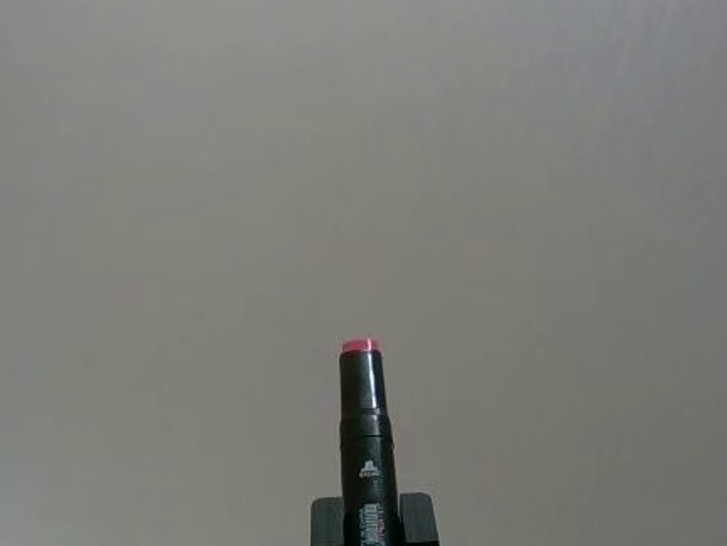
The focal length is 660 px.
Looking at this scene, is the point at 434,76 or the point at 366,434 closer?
the point at 366,434

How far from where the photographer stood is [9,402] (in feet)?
1.546

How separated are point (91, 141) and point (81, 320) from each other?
122mm

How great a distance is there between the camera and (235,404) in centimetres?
40.8

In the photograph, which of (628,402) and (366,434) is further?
(628,402)

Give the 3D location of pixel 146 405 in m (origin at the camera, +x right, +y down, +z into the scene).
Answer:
(-0.143, 0.088, 0.430)

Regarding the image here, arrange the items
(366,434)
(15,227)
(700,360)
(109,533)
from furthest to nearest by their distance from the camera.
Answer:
1. (15,227)
2. (109,533)
3. (700,360)
4. (366,434)

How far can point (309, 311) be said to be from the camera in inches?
15.53

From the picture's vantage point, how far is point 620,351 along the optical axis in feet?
1.093

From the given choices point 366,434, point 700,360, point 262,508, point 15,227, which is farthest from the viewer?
point 15,227

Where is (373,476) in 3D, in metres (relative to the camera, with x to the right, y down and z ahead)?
(0.002, 0.047, 0.151)

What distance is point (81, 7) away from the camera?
0.464 meters

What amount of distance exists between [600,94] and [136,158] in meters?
0.288

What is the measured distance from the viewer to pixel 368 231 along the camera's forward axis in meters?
0.385

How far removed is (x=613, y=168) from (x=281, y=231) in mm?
189

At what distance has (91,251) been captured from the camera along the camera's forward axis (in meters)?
0.451

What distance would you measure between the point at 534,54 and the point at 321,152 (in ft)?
0.424

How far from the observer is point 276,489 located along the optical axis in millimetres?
396

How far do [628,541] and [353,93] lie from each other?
0.939 feet

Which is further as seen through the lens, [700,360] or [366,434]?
[700,360]

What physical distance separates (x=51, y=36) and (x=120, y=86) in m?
0.073

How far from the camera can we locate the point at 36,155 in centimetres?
47.1

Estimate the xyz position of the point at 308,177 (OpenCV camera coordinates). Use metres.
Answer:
(-0.033, -0.057, 0.400)
